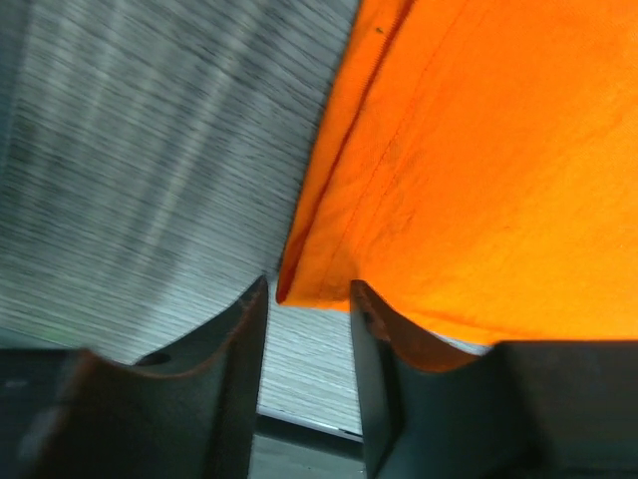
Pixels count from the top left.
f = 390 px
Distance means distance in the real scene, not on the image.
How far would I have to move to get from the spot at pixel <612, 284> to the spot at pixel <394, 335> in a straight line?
0.134 metres
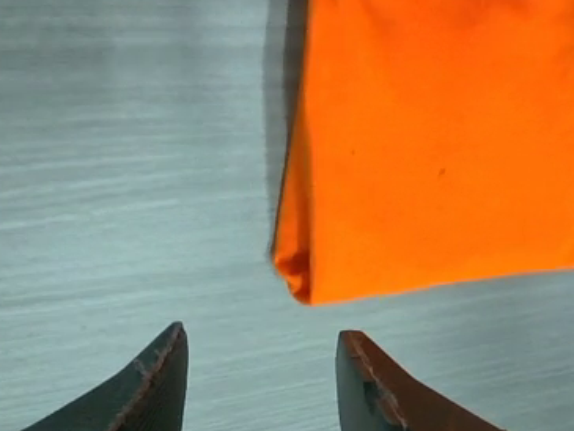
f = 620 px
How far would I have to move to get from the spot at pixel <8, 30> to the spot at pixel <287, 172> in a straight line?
0.107 metres
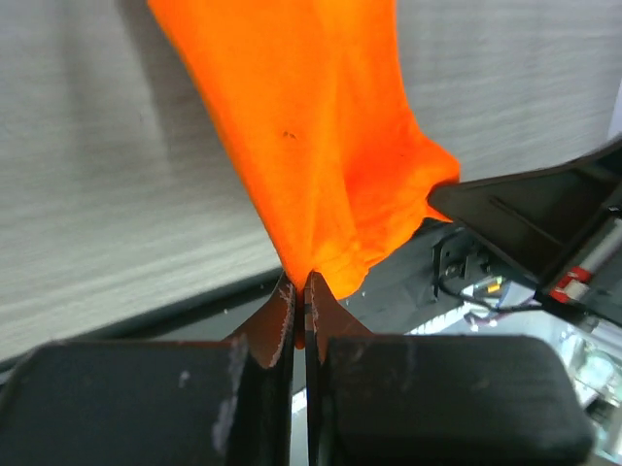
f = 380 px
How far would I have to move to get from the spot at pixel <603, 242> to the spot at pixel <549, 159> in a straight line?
0.317 metres
